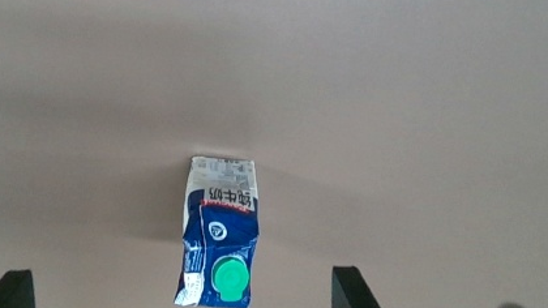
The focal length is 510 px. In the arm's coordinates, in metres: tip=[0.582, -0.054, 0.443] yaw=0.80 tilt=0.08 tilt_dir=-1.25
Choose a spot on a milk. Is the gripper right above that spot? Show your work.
Milk: at (184, 299)
Spot straight below the gripper: (217, 74)
Offset right in the image ≈ -0.025 m
Offset up in the image ≈ -0.169 m
Image right, in the arm's axes = (cos(yaw), sin(yaw)) = (cos(0.80), sin(0.80)) = (0.697, 0.717)
Image up, in the arm's axes = (-sin(yaw), cos(yaw)) = (-0.717, 0.697)
Move = offset right × image right + offset up × image up = -0.025 × (0.697, 0.717) + (-0.169) × (-0.717, 0.697) = (0.104, -0.136) m
Goal = tip + move = (0.582, -0.054) + (0.104, -0.136) = (0.686, -0.190) m
Distance to move = √(0.104² + (-0.136)²) = 0.171 m
Lined up (within 0.02 m)? 0.171 ≥ 0.02, so no
